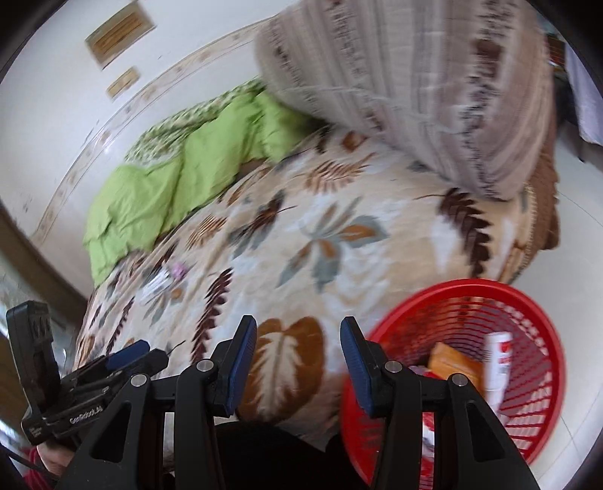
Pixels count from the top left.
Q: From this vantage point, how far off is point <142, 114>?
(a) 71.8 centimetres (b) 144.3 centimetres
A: a
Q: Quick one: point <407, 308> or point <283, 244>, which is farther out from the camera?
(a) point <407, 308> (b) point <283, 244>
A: b
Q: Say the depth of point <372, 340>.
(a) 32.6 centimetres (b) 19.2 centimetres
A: b
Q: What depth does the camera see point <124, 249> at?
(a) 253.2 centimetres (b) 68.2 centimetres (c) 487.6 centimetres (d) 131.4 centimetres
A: b
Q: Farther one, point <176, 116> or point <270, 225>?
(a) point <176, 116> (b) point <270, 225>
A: a
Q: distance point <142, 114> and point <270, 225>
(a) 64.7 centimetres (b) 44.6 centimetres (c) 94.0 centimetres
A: c
